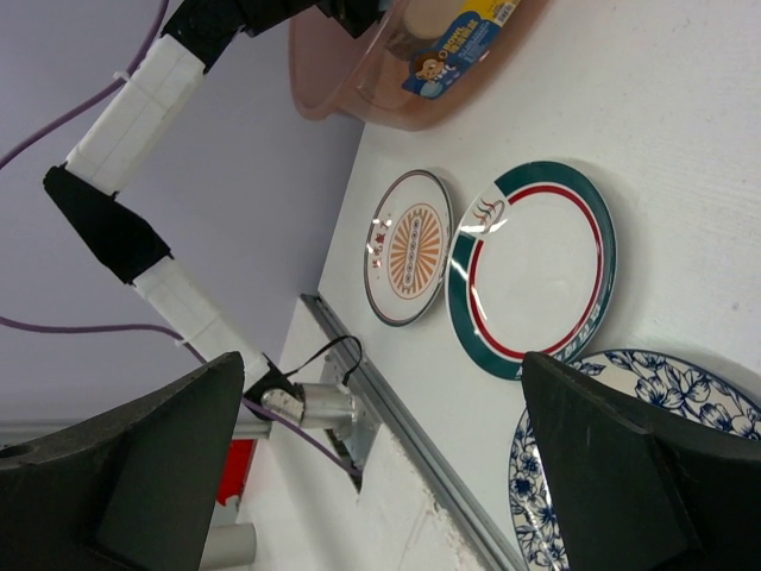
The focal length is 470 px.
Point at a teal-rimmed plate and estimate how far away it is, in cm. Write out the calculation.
Pixel: (536, 267)
Opposite edges: (502, 379), (561, 163)
Span in pixels = √((561 - 502)² + (379 - 163)²) = 224 px
Actual span ≈ 19.4 cm
Depth = focal length · actual span / span in pixels = 470 · 19.4 / 224 = 40.7 cm
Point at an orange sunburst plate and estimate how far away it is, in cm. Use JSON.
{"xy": [407, 246], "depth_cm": 61.4}
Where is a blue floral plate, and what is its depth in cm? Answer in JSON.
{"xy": [680, 387], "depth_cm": 29.6}
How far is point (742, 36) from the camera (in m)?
0.30
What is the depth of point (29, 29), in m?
0.60
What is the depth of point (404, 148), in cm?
66.3
